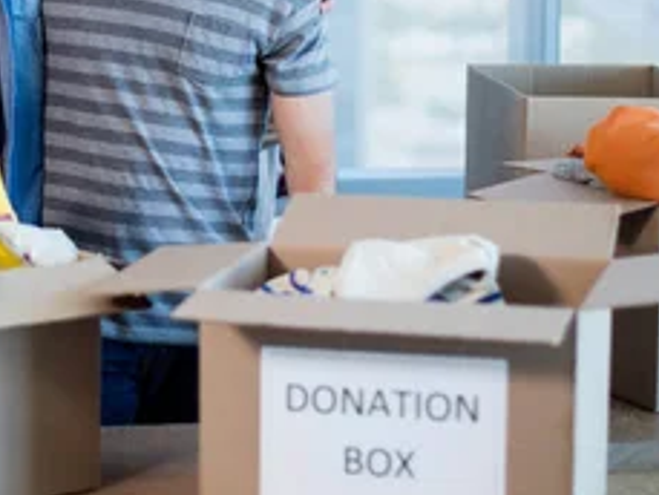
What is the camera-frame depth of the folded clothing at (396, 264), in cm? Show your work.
Edge pixels: (261, 287), (500, 287)
Real span across the view ≈ 21.1 cm
Span in the image = 500 − 261 = 239 px
Focal length ≈ 2090 px
Depth = focal length × real span / span in the image = 2090 × 21.1 / 239 = 184.5 cm
